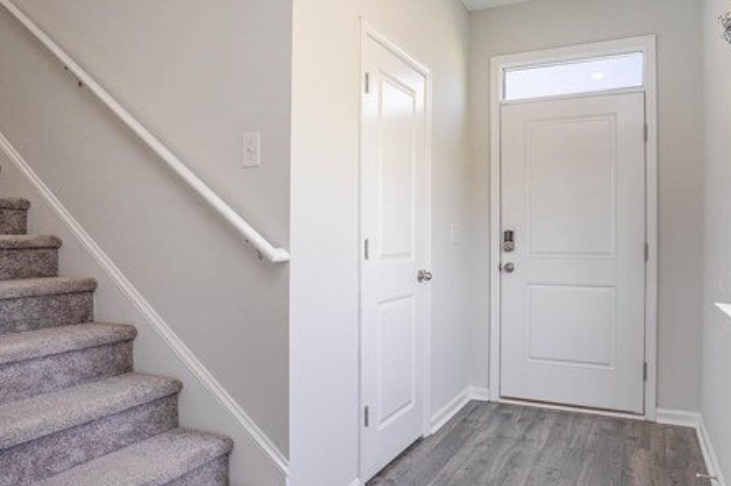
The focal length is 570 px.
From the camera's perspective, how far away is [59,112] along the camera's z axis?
2587mm

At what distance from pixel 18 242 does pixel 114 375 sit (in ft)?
2.36

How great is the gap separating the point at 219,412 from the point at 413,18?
88.6 inches

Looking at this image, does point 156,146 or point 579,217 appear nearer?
point 156,146

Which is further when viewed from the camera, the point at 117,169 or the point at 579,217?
the point at 579,217

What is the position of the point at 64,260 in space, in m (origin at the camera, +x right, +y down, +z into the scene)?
(-1.34, 0.08, 2.58)

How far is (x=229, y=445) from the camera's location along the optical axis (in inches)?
83.5

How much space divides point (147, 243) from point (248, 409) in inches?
31.2

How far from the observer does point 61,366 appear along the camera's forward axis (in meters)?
2.11

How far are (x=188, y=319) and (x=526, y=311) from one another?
8.01 ft

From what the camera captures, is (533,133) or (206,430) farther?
(533,133)

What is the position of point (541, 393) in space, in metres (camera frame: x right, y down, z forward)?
(1.19, 1.02, 3.85)

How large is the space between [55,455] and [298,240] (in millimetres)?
1026

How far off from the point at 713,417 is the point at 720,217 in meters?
0.99

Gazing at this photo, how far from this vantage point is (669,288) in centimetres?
348

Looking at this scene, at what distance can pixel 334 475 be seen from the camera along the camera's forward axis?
7.60ft

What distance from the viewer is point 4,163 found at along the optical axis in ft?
9.10

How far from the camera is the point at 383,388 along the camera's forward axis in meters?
2.74

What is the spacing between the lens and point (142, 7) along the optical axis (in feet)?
7.74

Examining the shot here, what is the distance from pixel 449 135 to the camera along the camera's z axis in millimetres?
3658

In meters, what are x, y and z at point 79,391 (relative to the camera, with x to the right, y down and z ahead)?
(-1.01, 0.53, 2.05)
